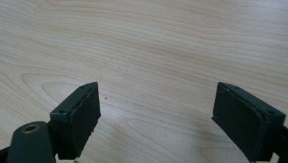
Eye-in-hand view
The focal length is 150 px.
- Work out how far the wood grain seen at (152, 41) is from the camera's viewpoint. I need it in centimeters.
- around 16.2 centimeters
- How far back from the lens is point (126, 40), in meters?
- around 0.166 meters
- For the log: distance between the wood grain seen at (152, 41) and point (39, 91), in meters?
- around 0.120 meters
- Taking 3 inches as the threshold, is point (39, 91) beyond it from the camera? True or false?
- true
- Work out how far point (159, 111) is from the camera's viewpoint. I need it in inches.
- around 4.8 inches
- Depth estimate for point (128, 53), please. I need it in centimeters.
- around 15.6 centimeters
